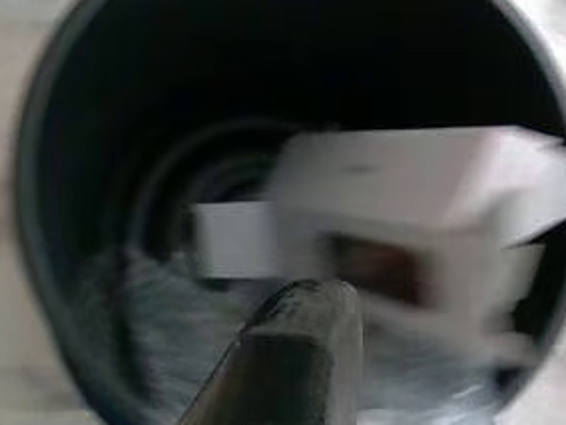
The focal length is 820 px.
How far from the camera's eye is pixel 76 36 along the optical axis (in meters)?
0.38

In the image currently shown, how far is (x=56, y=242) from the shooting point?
401 millimetres

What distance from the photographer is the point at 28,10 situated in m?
0.67

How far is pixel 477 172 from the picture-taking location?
13.86 inches

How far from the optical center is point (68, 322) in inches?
14.50

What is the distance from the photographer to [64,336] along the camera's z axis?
0.37 m

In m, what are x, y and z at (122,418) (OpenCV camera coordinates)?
(-0.070, 0.091, 0.371)

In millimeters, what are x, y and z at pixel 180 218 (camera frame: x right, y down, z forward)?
(-79, 5, 662)

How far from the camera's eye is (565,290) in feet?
1.28

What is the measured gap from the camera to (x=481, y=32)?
446mm

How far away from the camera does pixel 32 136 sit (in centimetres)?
36.4

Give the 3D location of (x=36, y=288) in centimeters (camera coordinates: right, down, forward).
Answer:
(-10.3, 3.3, 36.3)
